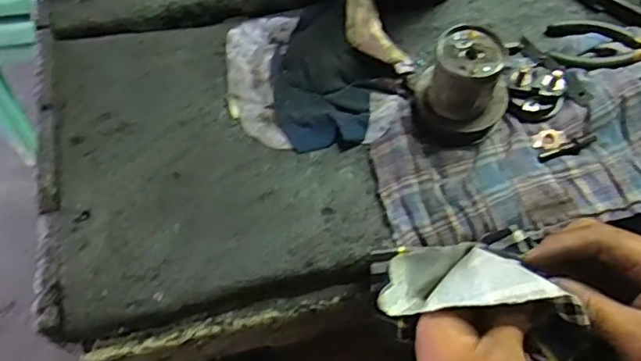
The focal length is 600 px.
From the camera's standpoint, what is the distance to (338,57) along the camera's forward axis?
20.53 inches

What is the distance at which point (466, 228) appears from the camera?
1.491 ft

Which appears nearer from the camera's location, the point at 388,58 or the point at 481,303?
the point at 481,303

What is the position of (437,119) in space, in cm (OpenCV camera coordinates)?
(9.5, -4.9, 48.8)

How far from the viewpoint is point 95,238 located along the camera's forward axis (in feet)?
1.502

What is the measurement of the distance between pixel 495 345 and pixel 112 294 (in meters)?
0.267

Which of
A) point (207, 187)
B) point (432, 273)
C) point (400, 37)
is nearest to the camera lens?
point (432, 273)

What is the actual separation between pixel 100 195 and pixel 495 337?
0.315m

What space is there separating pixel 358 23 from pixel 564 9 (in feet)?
0.658

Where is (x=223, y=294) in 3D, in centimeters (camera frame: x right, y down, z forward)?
(-7.2, 8.4, 44.2)

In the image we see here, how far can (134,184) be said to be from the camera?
48.7 centimetres

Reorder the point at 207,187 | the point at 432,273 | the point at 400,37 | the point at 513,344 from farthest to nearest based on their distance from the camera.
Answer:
the point at 400,37 > the point at 207,187 > the point at 432,273 > the point at 513,344

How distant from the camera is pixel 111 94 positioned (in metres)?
0.526

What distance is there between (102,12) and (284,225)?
0.276 m

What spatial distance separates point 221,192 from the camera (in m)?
0.488

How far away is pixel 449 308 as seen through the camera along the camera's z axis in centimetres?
36.8

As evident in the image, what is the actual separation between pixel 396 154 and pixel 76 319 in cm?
26.8

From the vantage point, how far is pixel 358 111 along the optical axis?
51.2 centimetres

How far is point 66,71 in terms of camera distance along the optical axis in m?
0.524

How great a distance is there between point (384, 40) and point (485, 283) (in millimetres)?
229

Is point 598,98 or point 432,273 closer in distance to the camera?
point 432,273

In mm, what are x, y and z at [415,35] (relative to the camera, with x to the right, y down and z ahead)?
(88, -135, 558)

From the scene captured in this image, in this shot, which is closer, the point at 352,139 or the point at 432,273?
the point at 432,273
